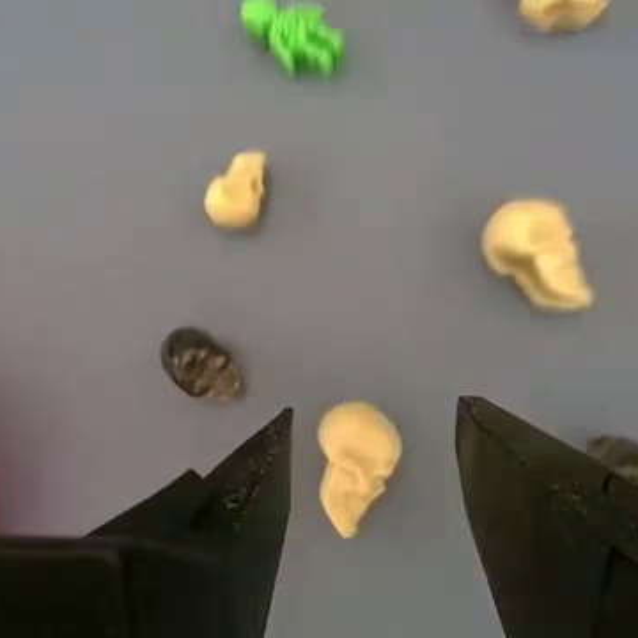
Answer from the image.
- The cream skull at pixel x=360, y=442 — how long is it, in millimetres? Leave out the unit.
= 29
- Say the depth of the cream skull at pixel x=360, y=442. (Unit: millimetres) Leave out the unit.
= 145
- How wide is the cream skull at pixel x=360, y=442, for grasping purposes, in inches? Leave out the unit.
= 0.7
